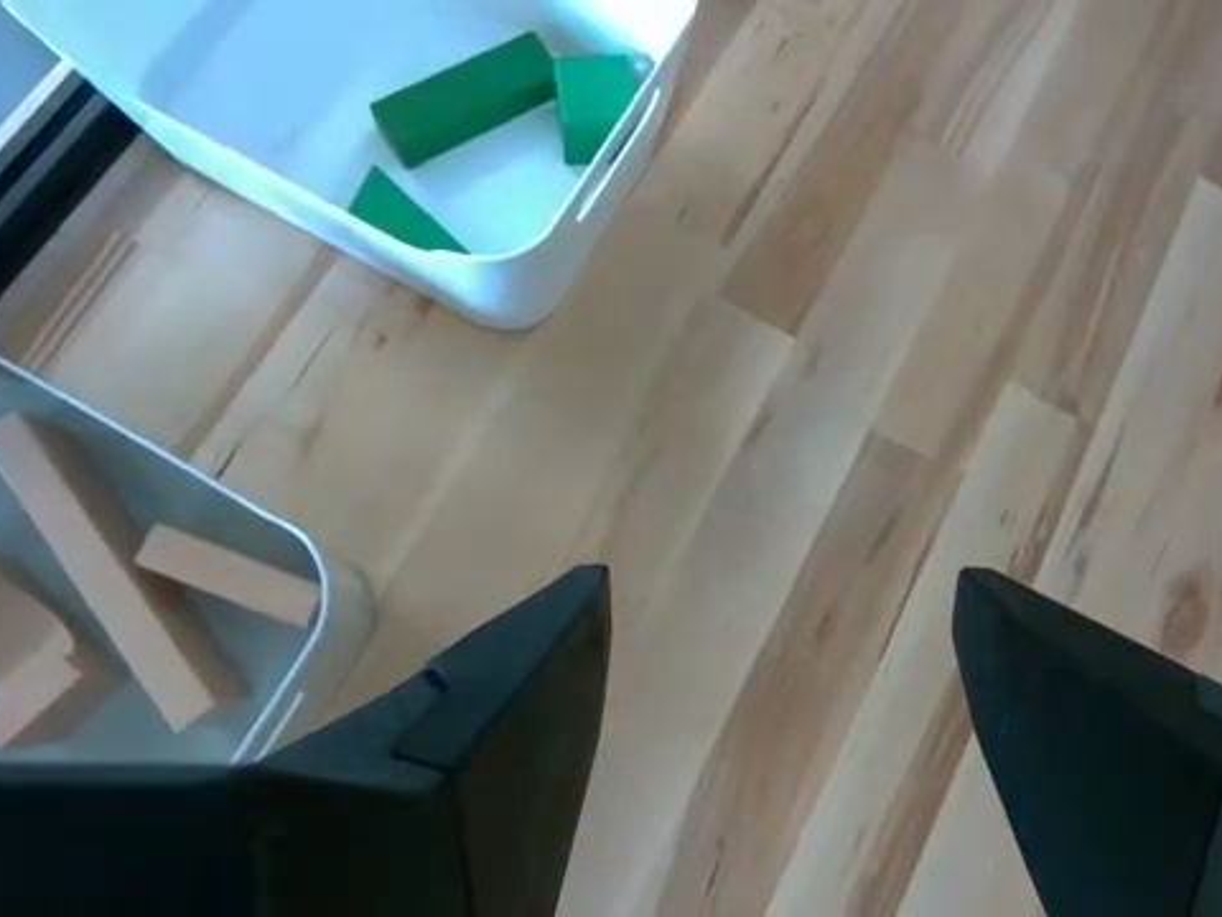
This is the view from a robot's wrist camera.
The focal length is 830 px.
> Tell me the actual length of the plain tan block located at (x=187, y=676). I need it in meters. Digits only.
0.119
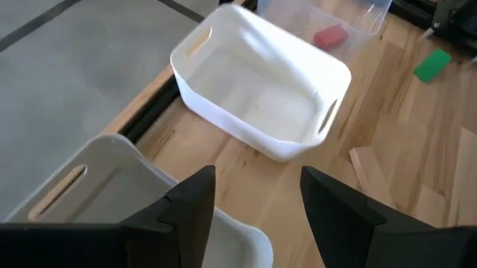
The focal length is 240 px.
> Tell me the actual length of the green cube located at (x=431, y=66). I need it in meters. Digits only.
0.066
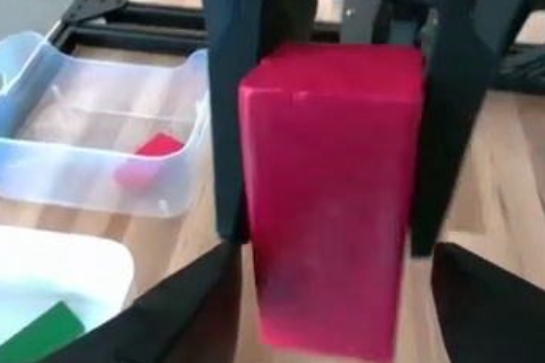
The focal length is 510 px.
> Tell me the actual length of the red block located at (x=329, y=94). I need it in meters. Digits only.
0.069
